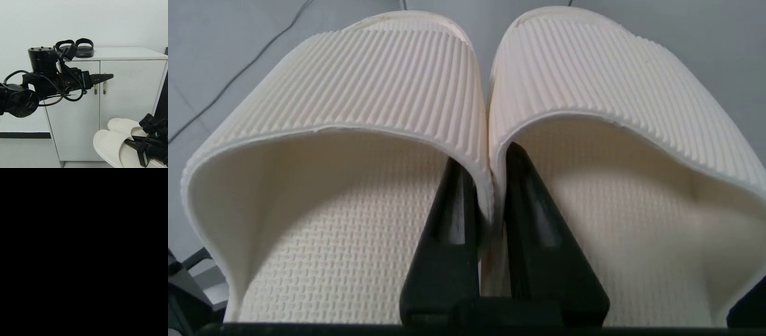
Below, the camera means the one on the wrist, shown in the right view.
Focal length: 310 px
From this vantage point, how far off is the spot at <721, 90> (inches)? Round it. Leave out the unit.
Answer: 16
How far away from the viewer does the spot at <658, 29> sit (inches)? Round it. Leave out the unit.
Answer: 17
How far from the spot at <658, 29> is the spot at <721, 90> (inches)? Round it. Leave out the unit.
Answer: 5
